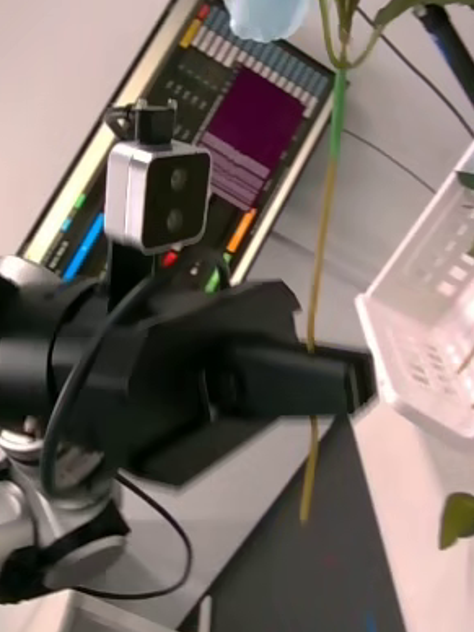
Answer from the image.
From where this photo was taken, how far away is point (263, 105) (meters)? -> 1.986 m
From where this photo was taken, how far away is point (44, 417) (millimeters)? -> 308 mm
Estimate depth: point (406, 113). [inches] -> 82.9 in
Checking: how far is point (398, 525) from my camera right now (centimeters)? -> 75.9 cm
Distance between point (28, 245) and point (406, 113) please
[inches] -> 50.7 in
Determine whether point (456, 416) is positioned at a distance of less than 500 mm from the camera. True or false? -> False
